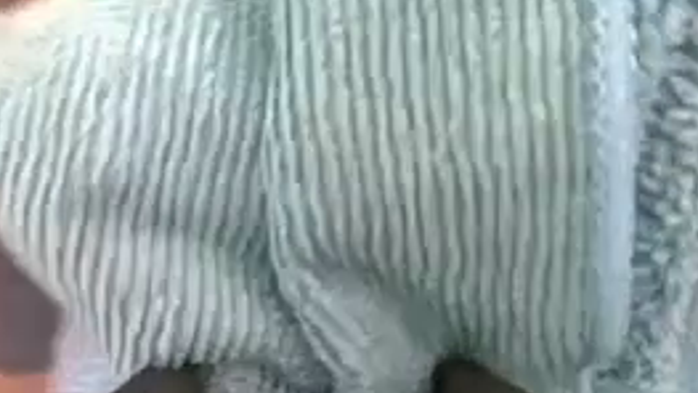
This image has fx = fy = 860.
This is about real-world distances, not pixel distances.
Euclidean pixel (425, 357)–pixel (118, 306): 3.8 cm.
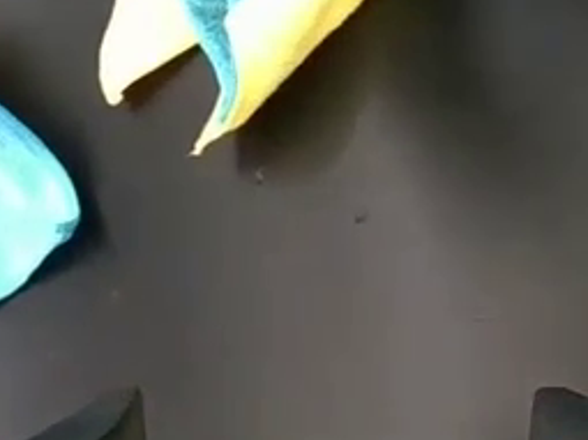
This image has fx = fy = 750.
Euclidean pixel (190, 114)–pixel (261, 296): 8.6 cm.
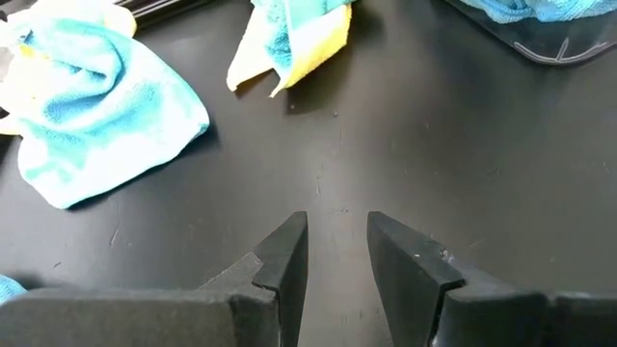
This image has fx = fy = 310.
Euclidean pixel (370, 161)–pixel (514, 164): 9.5 cm.
